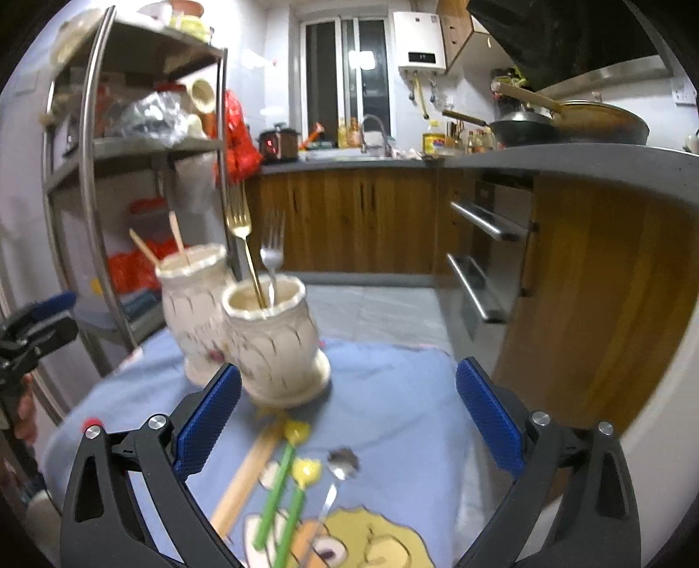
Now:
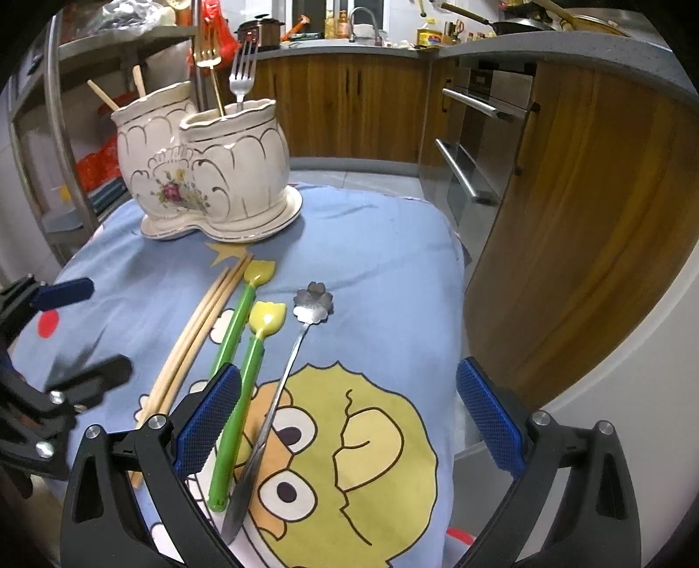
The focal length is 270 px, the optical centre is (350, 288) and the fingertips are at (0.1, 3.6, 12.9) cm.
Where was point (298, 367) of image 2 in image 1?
[332, 509]
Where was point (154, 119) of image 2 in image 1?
[199, 291]
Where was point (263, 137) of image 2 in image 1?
[298, 327]
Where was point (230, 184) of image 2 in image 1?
[272, 366]
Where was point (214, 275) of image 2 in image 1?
[257, 429]
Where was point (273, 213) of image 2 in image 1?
[307, 382]
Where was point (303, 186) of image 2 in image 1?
[329, 345]
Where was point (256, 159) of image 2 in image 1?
[293, 348]
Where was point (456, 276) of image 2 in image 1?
[460, 428]
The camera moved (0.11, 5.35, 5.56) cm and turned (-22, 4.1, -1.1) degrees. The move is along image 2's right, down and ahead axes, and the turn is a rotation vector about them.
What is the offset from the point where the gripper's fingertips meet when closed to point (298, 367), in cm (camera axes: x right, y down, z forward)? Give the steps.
In image 1: (332, 509)
Lens distortion: too large to triangulate
Depth by eye ≈ 14.8 cm
Right of the camera ≈ -3.0 cm
Down from the camera ≈ 4.5 cm
Offset = (right, down, depth) - fingertips = (-3.0, 4.5, 14.8) - (0.1, 3.6, 12.9) = (-3.1, 0.9, 1.9) cm
Would closing now pinch that exact spot? no
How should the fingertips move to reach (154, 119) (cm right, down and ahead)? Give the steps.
In image 1: (199, 291)
Lens distortion: too large to triangulate
Depth by eye ≈ 13.8 cm
Right of the camera ≈ -15.5 cm
Down from the camera ≈ -13.4 cm
Offset = (right, down, depth) - fingertips = (-15.5, -13.4, 13.8) - (0.1, 3.6, 12.9) = (-15.6, -17.0, 0.9) cm
Would closing now pinch that exact spot? no
